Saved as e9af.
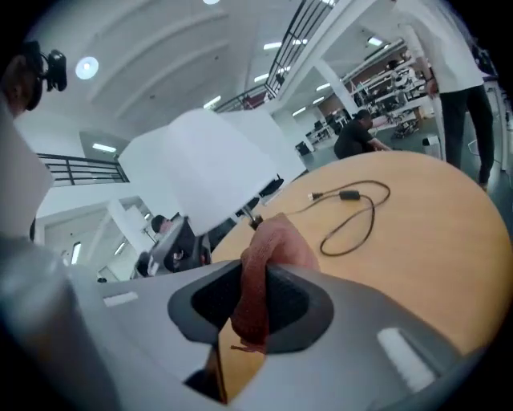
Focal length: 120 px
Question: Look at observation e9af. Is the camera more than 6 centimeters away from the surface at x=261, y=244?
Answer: Yes.

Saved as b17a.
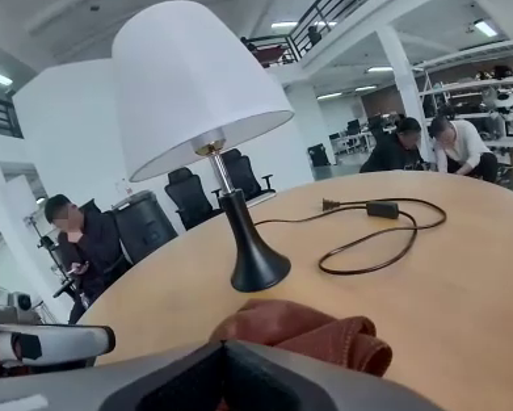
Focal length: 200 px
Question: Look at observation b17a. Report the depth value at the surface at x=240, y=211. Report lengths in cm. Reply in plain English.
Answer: Approximately 26.6 centimeters.

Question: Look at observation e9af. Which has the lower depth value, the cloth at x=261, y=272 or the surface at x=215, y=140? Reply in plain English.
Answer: The cloth at x=261, y=272, I think.

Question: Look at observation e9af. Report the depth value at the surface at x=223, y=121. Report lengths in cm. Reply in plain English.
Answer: I'd estimate 17.7 centimeters.

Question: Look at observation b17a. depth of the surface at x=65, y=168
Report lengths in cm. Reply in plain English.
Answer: That's 201.9 centimeters.

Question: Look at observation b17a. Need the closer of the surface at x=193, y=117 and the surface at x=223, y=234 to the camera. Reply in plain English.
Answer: The surface at x=193, y=117 is closer to the camera.

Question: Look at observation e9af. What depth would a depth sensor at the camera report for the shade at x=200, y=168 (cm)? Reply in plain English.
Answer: About 14.8 centimeters from the camera.

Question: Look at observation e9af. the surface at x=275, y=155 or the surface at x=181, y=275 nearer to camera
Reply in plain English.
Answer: The surface at x=181, y=275 is closest.

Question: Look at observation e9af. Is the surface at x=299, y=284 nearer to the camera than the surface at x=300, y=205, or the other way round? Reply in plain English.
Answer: The surface at x=299, y=284 is closer to the camera.

